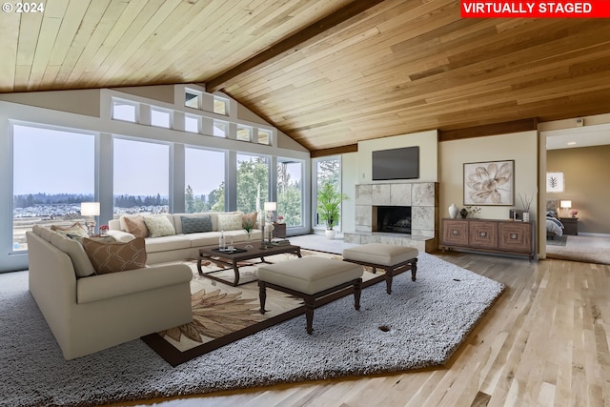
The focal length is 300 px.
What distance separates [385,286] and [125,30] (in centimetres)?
428

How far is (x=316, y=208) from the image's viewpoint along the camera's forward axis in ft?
30.4

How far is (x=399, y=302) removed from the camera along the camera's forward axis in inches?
126

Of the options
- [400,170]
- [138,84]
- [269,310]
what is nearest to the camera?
[269,310]

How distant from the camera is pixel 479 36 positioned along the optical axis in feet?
13.4

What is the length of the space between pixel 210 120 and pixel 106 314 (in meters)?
5.46

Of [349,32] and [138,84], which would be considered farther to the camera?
[138,84]

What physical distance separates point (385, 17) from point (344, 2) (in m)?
0.58

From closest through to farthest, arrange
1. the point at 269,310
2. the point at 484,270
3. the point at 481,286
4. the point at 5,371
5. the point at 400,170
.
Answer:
the point at 5,371
the point at 269,310
the point at 481,286
the point at 484,270
the point at 400,170

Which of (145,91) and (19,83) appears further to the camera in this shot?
(145,91)

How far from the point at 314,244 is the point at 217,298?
4.10 metres

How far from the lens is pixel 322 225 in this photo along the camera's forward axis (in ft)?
30.2

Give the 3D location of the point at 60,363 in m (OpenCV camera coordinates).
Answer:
(-1.62, 1.06, 2.01)

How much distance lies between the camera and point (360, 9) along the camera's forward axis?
3838 mm

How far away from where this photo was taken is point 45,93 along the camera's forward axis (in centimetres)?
480

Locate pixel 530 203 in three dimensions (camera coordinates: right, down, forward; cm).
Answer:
(419, 0, 562)

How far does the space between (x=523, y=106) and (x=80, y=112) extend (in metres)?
7.64

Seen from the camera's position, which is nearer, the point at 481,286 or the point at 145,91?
the point at 481,286

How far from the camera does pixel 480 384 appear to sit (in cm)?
182

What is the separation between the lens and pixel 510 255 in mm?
5902

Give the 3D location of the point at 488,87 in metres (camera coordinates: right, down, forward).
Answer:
(3.05, -1.93, 5.02)

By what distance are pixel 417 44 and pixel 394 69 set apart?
0.68m

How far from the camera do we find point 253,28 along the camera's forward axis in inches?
169
